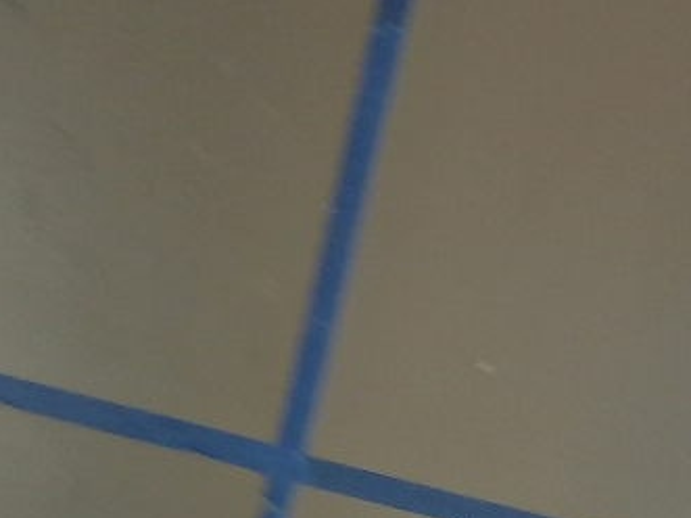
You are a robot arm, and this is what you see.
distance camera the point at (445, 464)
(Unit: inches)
Approximately 12.1 in.
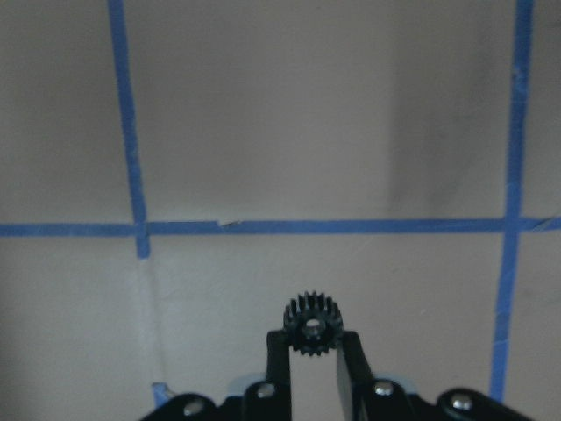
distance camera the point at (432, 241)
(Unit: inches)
Approximately 10.6 in.
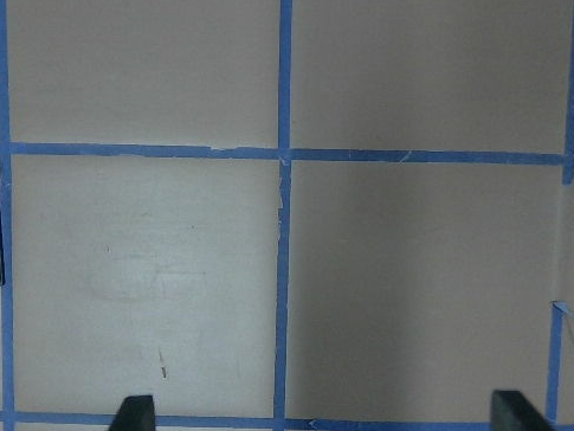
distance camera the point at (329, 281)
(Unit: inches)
Approximately 18.8 in.
